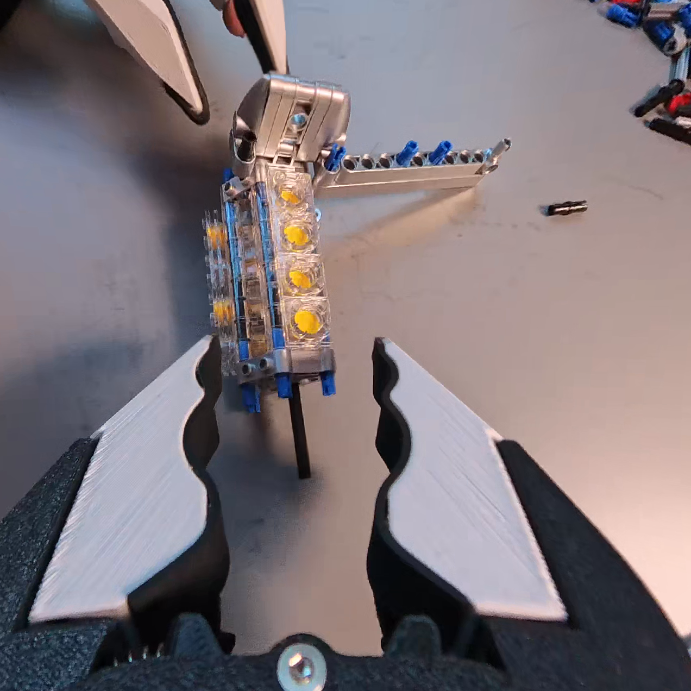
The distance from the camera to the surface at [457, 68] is 0.24 metres.
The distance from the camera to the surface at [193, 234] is 0.20 metres.
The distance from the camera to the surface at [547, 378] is 0.19 metres.
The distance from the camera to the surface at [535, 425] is 0.18 metres.
